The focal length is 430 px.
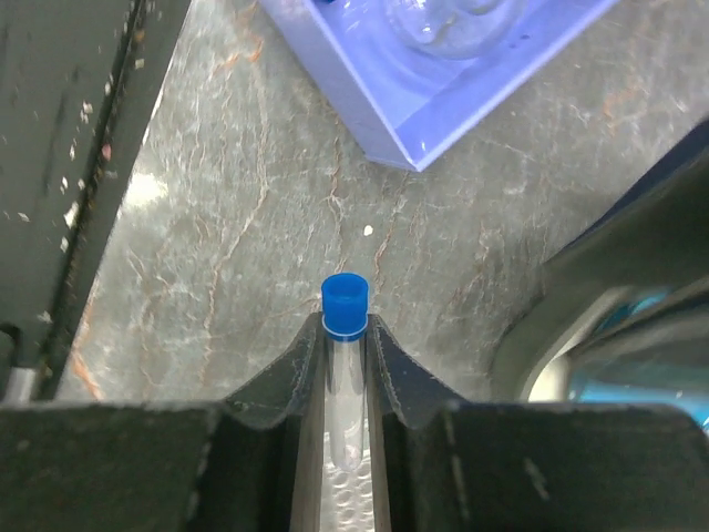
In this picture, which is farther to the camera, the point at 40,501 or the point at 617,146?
the point at 617,146

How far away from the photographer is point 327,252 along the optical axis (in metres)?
0.298

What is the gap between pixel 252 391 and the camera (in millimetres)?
83

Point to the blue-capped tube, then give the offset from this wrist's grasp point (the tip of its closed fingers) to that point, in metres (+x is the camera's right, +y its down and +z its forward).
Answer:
(345,304), offset (0.000, -0.011, -0.032)

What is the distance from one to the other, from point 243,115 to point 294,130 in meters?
0.031

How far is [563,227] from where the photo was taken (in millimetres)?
358

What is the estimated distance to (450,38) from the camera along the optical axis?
23.1 centimetres

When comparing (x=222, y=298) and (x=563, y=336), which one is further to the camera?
(x=563, y=336)

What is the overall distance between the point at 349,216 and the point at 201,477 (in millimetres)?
269

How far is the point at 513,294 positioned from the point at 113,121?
31.2 centimetres

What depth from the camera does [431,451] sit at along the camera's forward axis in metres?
0.045

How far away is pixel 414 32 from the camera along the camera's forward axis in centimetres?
23.2

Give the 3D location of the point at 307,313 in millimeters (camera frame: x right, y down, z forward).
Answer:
(-32, 32, 306)

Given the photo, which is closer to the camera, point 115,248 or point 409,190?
point 115,248

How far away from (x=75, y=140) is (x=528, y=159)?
0.300m

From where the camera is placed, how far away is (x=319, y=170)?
280 millimetres

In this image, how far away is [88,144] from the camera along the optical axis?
23.4 cm

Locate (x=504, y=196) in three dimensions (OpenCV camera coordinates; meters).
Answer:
(0.116, -0.054, 0.331)
